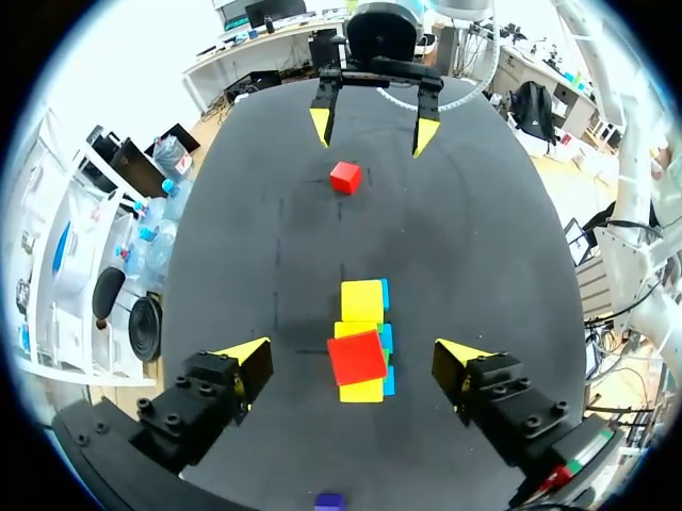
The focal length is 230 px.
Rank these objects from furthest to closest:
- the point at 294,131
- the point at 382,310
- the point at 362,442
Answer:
the point at 294,131
the point at 362,442
the point at 382,310

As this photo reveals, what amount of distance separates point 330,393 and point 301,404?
0.04m

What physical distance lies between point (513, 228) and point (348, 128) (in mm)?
324

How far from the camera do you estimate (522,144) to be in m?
1.19

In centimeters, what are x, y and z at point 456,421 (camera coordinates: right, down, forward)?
(12.3, 18.8, 19.0)

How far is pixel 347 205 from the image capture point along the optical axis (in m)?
0.30

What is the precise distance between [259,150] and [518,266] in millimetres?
472

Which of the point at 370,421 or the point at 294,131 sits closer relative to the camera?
the point at 370,421

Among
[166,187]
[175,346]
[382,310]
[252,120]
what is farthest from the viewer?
[166,187]

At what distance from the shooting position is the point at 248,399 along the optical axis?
74mm

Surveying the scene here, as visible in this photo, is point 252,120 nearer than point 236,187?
No

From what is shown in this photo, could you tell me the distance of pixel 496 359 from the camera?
0.07 metres

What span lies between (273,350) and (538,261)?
0.38m

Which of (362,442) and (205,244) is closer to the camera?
(362,442)

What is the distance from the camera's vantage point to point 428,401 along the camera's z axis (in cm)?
20.5

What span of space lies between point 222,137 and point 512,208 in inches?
23.60

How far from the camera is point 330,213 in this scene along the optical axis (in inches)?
11.67

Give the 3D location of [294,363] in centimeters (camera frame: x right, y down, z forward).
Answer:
(-6.5, 11.9, 23.3)

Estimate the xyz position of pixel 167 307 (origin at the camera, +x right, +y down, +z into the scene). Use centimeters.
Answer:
(-29.9, 7.6, 26.9)

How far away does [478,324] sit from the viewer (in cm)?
22.9

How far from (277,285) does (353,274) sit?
0.10 m

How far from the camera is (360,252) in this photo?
0.897 ft

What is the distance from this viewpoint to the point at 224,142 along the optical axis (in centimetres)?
39.2
